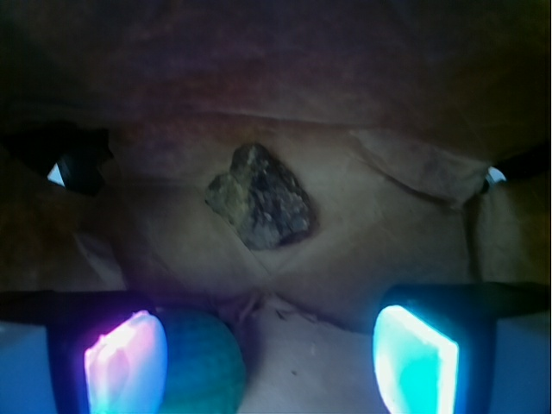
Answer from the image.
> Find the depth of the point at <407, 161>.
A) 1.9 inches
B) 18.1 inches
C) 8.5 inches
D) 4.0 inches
D) 4.0 inches
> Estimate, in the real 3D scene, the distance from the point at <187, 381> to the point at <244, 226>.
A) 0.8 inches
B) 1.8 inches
B) 1.8 inches
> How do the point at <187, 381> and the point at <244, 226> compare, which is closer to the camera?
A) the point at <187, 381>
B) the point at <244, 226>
A) the point at <187, 381>
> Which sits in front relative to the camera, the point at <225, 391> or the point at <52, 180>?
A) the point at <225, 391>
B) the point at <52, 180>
A) the point at <225, 391>
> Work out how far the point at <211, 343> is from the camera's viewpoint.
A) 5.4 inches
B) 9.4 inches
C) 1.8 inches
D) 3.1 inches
D) 3.1 inches
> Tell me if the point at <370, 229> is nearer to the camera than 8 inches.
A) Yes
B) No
A) Yes
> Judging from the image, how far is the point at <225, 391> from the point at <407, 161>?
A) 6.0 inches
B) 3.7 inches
B) 3.7 inches
